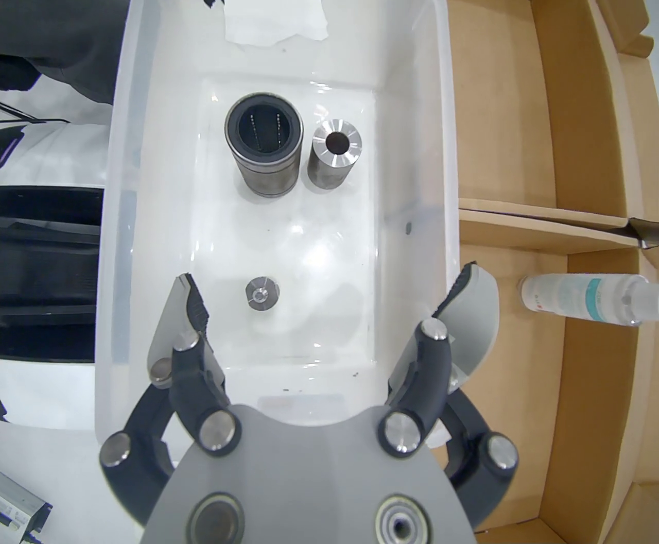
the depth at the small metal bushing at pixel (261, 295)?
0.173m
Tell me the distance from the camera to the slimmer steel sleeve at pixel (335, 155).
0.183m
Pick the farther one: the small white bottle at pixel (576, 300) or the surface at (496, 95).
The surface at (496, 95)
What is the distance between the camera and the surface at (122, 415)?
0.123m
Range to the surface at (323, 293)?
0.230m
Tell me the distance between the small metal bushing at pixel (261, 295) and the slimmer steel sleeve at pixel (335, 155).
0.116m
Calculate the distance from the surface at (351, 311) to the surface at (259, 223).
0.118m
